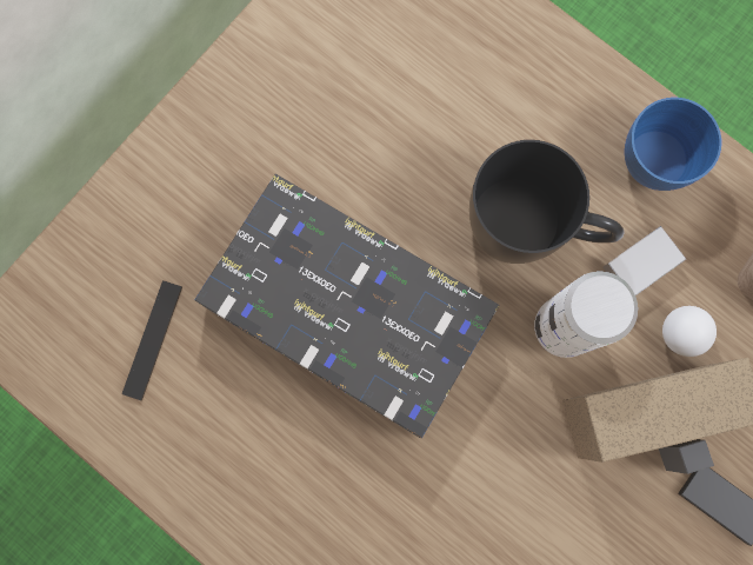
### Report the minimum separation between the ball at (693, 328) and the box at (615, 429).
Roughly 1.0 cm

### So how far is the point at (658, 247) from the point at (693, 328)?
Roughly 7.8 cm

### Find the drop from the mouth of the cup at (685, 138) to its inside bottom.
Roughly 5.3 cm

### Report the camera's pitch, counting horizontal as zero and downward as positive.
Roughly 81 degrees

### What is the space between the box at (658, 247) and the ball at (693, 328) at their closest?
Roughly 2.8 cm

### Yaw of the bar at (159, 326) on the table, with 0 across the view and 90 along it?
Roughly 72 degrees

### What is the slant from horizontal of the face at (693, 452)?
Roughly 0 degrees

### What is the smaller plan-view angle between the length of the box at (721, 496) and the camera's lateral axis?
Roughly 37 degrees

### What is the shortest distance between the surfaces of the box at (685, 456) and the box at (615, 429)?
Roughly 0.5 cm

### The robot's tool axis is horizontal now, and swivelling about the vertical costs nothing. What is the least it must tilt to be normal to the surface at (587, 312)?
Roughly 90 degrees

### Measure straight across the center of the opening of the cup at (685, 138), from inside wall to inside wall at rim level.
Roughly 7.0 cm

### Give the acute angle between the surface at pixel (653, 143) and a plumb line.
Roughly 90 degrees

